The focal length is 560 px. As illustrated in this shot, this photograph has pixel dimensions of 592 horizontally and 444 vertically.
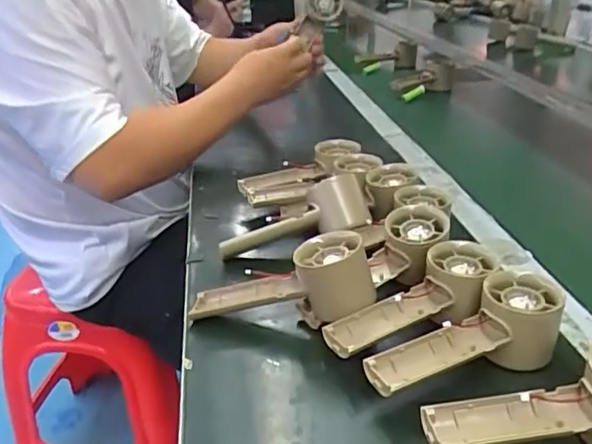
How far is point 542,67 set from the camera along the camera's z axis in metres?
1.70

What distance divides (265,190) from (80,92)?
0.865ft

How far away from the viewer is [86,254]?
889mm

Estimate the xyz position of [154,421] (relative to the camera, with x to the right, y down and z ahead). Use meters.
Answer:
(-0.269, 0.379, 1.068)

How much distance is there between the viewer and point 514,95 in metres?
1.21

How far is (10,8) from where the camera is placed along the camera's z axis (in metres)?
0.65

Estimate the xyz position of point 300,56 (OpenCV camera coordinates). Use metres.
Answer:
(0.007, -0.259, 0.885)

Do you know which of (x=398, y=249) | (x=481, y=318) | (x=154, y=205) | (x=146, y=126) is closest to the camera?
(x=481, y=318)

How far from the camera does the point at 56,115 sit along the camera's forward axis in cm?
68.7

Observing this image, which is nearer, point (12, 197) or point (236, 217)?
point (236, 217)

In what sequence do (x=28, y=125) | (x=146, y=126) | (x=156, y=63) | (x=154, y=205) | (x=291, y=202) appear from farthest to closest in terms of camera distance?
(x=156, y=63) > (x=154, y=205) > (x=146, y=126) > (x=28, y=125) > (x=291, y=202)

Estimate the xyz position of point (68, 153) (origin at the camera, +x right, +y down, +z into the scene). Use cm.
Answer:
(-28.5, -8.6, 70.6)

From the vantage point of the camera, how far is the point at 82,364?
1450 millimetres

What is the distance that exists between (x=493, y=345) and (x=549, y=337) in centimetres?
4.4

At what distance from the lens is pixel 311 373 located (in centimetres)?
42.6

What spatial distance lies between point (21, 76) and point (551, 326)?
0.64 m

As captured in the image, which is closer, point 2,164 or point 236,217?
point 236,217

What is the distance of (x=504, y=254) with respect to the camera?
0.56 meters

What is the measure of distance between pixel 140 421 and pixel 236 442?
78.9 centimetres

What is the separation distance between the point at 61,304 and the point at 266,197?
0.53m

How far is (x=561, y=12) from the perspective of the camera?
1764mm

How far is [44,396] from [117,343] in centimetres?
62.9

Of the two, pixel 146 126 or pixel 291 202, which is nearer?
pixel 291 202
